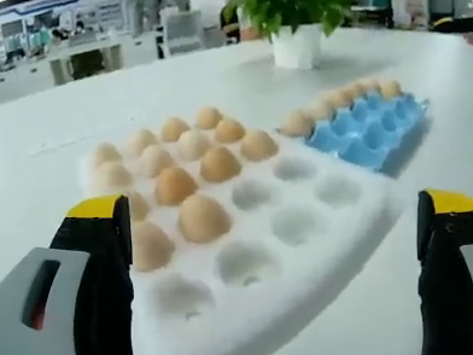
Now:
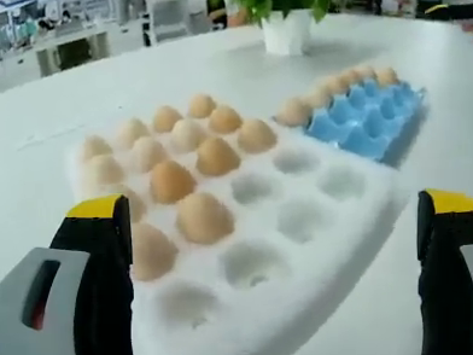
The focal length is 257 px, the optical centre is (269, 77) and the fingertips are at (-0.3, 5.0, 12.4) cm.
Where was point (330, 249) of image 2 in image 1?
[321, 253]
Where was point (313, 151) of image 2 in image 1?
[311, 160]
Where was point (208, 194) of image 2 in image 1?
[209, 198]
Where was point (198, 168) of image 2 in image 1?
[202, 175]
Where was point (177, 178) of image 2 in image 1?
[182, 183]
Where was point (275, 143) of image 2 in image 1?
[276, 152]
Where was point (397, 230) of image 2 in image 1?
[390, 237]
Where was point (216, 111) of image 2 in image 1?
[222, 123]
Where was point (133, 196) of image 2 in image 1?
[137, 198]
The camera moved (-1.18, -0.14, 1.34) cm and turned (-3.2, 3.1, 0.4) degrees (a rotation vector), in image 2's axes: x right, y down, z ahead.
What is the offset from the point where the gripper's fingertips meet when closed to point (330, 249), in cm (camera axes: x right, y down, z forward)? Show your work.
Match in image 1: (321, 253)
Lens distortion: significant, but it mostly cancels in the depth
With the camera's turn undone = (321, 253) rotated by (3.2, -3.1, -0.4) degrees = (306, 231)
Parallax in x = 306 - 330 = -24 px
Pixels from centre = 306 - 269 = 37 px
Depth = (focal length · move right - pixels from centre · move ahead) / parallax = (257 · (-1.18) - 37 · 1.34) / (-24) = (-303.26 - 49.58) / (-24) = -352.84 / (-24) = 14.7 cm
Right of the camera ≈ 4.3 cm
Down from the camera ≈ 12.1 cm
From the fingertips = (right, down, depth) - fingertips = (4.3, 12.1, 14.7) - (-0.3, 5.0, 12.4) = (4.6, 7.1, 2.3) cm
Between the fingers? no
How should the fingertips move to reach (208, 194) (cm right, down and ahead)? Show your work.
Match in image 1: (209, 198)
Lens distortion: too large to triangulate
Depth ≈ 17.2 cm
Right of the camera ≈ -4.5 cm
Down from the camera ≈ 8.7 cm
From the fingertips = (right, down, depth) - fingertips = (-4.5, 8.7, 17.2) - (-0.3, 5.0, 12.4) = (-4.2, 3.7, 4.8) cm
Between the fingers? no
